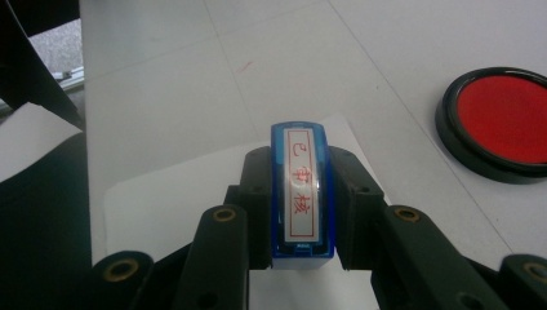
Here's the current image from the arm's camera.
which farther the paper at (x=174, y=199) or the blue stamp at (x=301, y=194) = paper
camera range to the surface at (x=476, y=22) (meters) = 0.20
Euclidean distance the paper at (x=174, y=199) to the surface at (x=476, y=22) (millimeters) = 236
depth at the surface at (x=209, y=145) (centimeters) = 17
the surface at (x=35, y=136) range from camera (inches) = 9
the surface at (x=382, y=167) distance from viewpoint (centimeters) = 16
